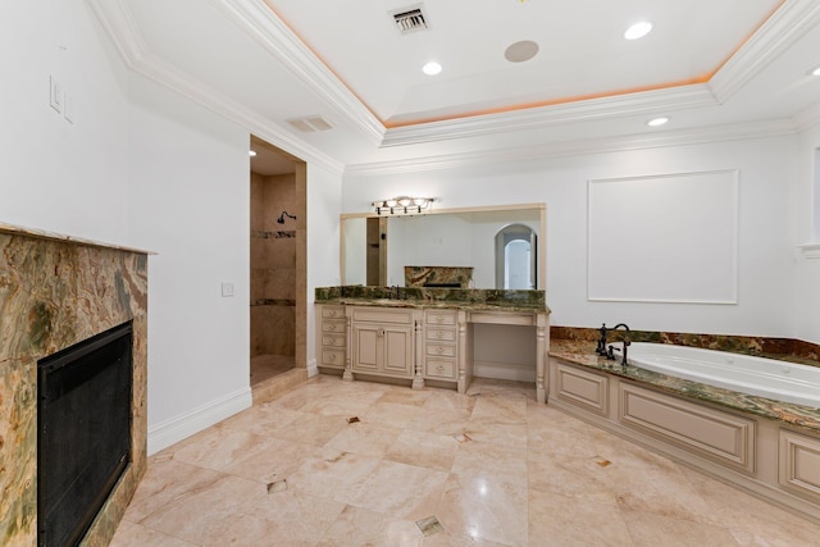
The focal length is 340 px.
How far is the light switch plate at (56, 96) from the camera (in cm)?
142.0
